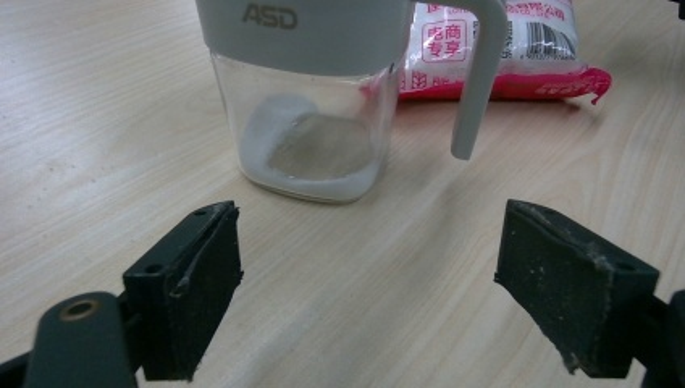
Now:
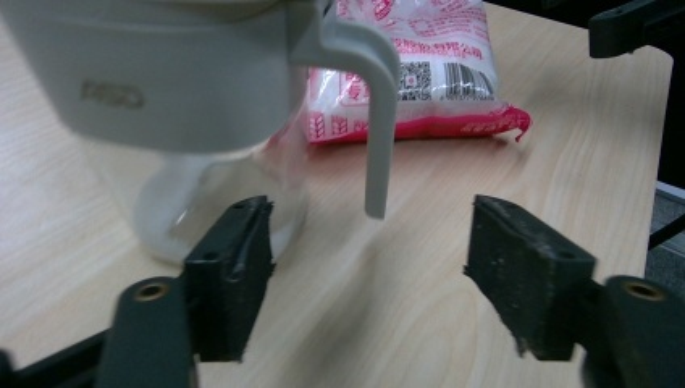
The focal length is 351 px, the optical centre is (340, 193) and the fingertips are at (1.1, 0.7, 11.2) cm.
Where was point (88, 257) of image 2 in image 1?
[198, 183]
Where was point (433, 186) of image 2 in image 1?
[506, 143]
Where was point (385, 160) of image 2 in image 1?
[481, 102]
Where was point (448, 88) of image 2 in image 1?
[529, 46]
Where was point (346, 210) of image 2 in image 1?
[425, 157]
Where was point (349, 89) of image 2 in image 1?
[431, 46]
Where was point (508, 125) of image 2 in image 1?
[584, 88]
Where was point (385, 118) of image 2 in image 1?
[492, 56]
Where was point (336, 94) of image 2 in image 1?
[418, 50]
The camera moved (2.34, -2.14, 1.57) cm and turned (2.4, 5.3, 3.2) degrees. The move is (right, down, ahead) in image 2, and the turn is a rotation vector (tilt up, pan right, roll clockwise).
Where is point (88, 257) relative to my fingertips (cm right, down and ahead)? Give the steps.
In image 1: (198, 183)
Lens distortion: small
With the camera's turn undone = (198, 183) rotated by (-2.4, -5.3, -3.2) degrees = (159, 207)
Parallax in x = 159 - 88 = 71 px
Pixels from centre = 159 - 340 = -181 px
Depth = (focal length * move right - pixels from centre * move ahead) / parallax = (351 * 2.34 - (-181) * 1.57) / 71 = (821.34 - (-284.17)) / 71 = 1105.51 / 71 = 15.6 cm
Right of the camera ~ -11.4 cm
Down from the camera ~ 2.9 cm
From the fingertips = (right, down, depth) - fingertips = (-11.4, 2.9, 15.6) - (1.1, 0.7, 11.2) = (-12.5, 2.2, 4.4) cm
If I closed now, would that point be between the fingertips? no
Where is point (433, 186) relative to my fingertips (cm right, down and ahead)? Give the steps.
In image 1: (506, 143)
Lens distortion: small
With the camera's turn undone = (506, 143) rotated by (-2.4, -5.3, -3.2) degrees = (465, 152)
Parallax in y = 152 - 186 = -34 px
Pixels from centre = 152 - 193 = -41 px
Depth = (focal length * move down - pixels from centre * move ahead) / parallax = (351 * (-2.14) - (-41) * 1.57) / (-34) = (-751.14 - (-64.37)) / (-34) = -686.77 / (-34) = 20.2 cm
Right of the camera = (x - centre x) * depth / focal length = (433 - 340) * 20.2 / 351 = 5.4 cm
Down from the camera = (y - centre y) * depth / focal length = (186 - 193) * 20.2 / 351 = -0.4 cm
From the fingertips = (right, down, depth) - fingertips = (5.4, -0.4, 20.2) - (1.1, 0.7, 11.2) = (4.3, -1.1, 9.0) cm
If I closed now, would that point be between the fingertips? no
